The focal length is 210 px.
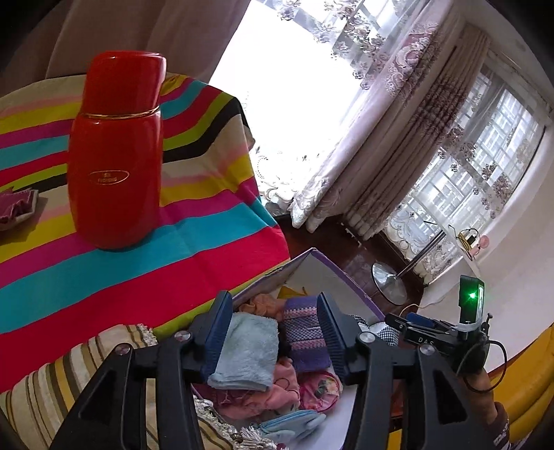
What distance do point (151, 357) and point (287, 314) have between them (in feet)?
0.956

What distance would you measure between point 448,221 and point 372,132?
3.768ft

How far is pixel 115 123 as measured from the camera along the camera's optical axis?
0.438 ft

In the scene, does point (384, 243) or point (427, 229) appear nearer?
point (427, 229)

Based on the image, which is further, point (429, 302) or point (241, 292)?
point (429, 302)

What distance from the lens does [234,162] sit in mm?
389

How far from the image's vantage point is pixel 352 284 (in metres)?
0.368

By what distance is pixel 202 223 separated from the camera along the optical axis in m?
0.324

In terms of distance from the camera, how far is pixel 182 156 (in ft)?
1.376

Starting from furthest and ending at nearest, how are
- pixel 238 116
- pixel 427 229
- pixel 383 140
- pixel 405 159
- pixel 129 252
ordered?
pixel 427 229 → pixel 405 159 → pixel 383 140 → pixel 238 116 → pixel 129 252

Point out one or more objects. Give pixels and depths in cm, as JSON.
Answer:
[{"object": "striped cloth", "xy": [208, 194], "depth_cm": 37.9}, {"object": "red flask", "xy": [114, 156], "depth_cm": 15.0}, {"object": "pale blue towel", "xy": [249, 353], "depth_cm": 22.8}]

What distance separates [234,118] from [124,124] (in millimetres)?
273

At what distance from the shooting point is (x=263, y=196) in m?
1.304

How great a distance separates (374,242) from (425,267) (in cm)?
57.4

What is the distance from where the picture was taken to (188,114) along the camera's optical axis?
0.440m

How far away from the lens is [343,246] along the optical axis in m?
1.702

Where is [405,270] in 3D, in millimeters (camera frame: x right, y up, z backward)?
(1049, -256, -1456)

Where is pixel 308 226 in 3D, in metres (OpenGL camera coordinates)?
(0.229, 0.076, -1.372)
